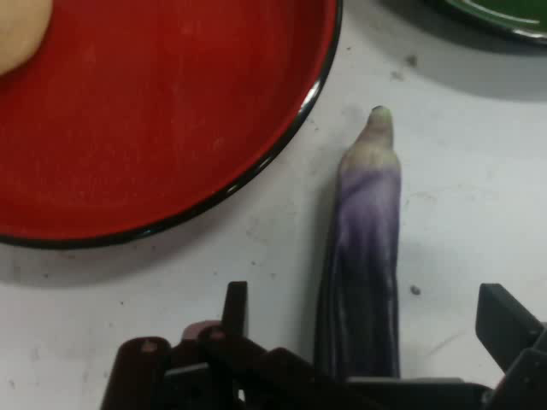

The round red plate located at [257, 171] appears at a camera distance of twenty-two centimetres.
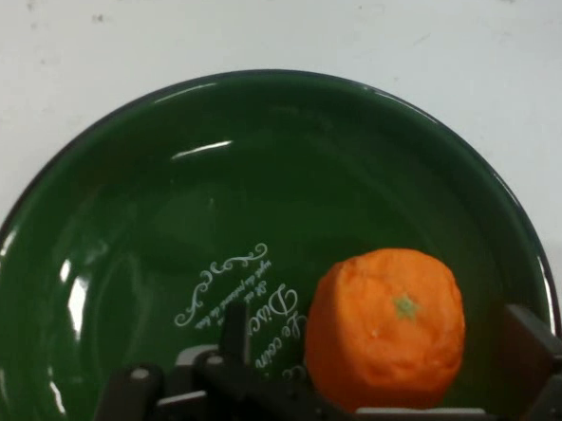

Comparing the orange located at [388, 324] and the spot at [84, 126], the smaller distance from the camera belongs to the orange located at [388, 324].
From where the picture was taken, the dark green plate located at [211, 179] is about twenty-seven centimetres away.
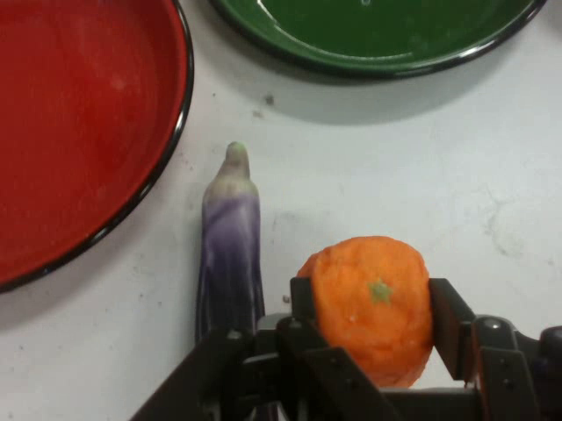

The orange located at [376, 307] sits sixteen centimetres from the camera.
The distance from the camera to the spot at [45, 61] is thirty-two centimetres.
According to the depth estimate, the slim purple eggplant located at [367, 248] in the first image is twenty-one centimetres from the camera.
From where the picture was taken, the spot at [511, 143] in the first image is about twenty-five centimetres away.
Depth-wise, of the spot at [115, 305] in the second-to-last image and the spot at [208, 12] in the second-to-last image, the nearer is the spot at [115, 305] in the second-to-last image.
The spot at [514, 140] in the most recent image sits twenty-nine centimetres from the camera.
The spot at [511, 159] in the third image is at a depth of twenty-nine centimetres.
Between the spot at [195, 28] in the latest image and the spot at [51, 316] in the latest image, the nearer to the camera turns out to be the spot at [51, 316] in the latest image.
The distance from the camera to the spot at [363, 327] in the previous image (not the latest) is nineteen centimetres.
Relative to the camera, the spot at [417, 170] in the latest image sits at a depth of twenty-nine centimetres.
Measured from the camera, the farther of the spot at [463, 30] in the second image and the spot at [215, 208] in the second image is the spot at [463, 30] in the second image.
